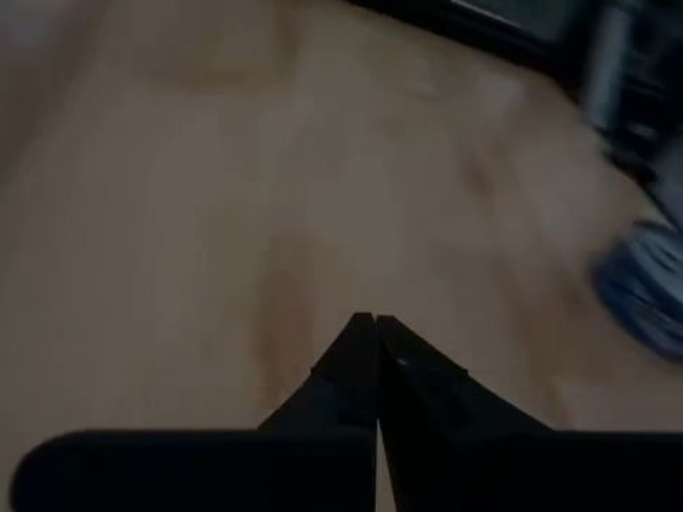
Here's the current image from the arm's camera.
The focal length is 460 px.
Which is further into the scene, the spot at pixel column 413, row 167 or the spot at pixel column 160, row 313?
spot at pixel column 413, row 167
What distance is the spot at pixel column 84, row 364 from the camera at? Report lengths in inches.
5.9
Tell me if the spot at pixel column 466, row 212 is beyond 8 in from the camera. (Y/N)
Y
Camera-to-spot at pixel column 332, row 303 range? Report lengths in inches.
8.0
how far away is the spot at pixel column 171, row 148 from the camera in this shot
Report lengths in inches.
9.4
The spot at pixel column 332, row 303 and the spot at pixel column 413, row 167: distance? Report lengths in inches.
5.5
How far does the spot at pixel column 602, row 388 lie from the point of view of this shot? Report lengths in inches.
8.8
